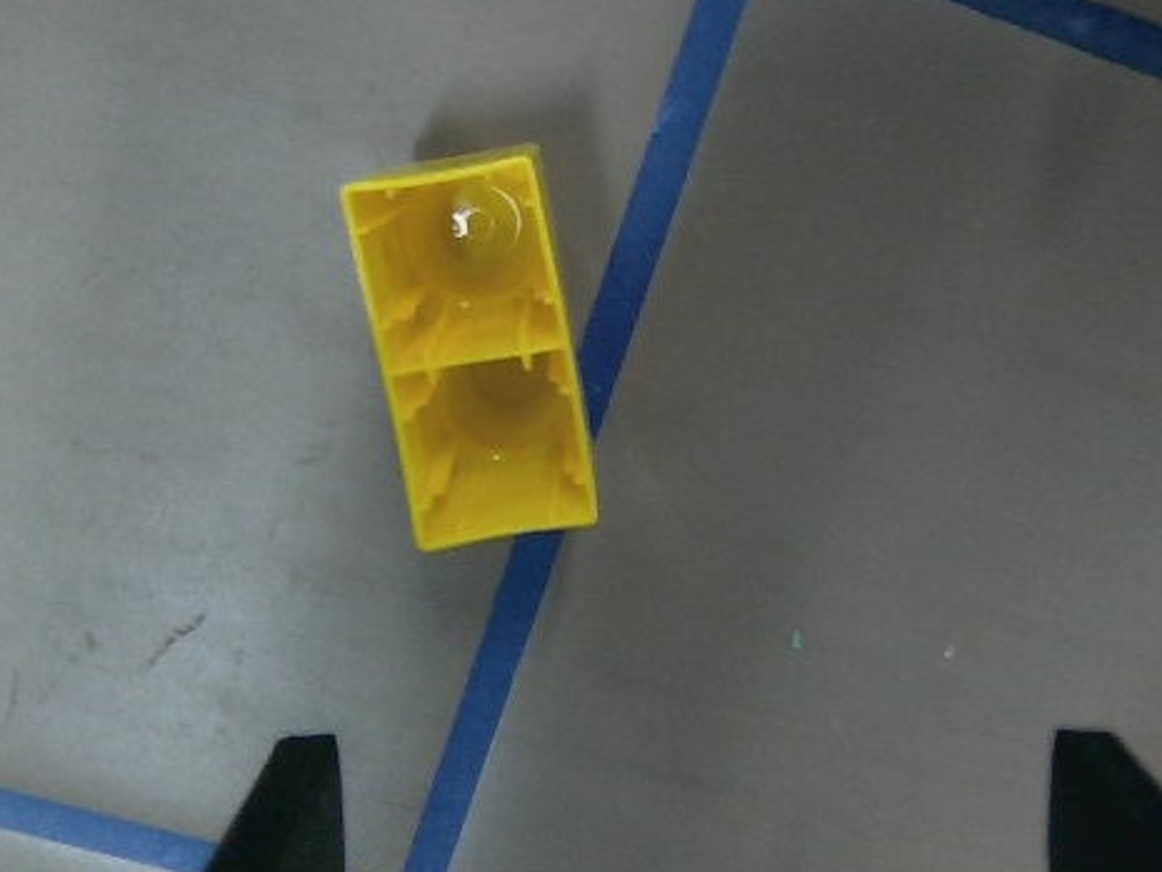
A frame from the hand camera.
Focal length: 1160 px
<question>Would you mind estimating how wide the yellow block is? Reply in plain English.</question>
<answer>I'd say 32 millimetres.</answer>
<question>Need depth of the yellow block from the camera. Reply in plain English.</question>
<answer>That's 229 millimetres.</answer>
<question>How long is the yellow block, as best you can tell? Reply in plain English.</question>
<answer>That's around 65 millimetres.</answer>
